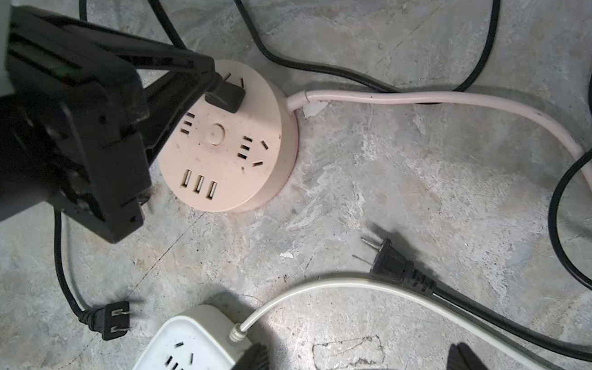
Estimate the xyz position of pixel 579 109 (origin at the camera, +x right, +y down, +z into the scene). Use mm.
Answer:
(189, -47, 175)

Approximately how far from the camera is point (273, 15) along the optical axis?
0.881 feet

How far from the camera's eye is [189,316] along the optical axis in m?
0.249

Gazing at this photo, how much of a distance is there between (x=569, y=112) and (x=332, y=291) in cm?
20.5

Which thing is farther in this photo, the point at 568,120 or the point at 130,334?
the point at 130,334

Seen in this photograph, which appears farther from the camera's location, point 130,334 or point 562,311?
point 130,334

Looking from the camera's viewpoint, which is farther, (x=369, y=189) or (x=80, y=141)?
(x=369, y=189)

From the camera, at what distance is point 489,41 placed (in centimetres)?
19.7

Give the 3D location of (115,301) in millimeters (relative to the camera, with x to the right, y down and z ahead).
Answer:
(-159, 99, 314)

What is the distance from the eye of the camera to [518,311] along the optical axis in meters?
0.183

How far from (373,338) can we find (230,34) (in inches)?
10.34

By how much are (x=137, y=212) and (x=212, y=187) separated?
0.324 feet

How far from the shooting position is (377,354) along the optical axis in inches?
8.60

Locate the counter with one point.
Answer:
(404, 183)

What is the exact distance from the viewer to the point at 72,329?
33.2 centimetres

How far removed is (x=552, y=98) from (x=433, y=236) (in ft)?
0.392

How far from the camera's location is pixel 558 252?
0.164m

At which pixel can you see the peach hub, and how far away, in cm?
(234, 164), 23.9 cm

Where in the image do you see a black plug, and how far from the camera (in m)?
(225, 97), 0.232 m

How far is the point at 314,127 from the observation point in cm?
24.8
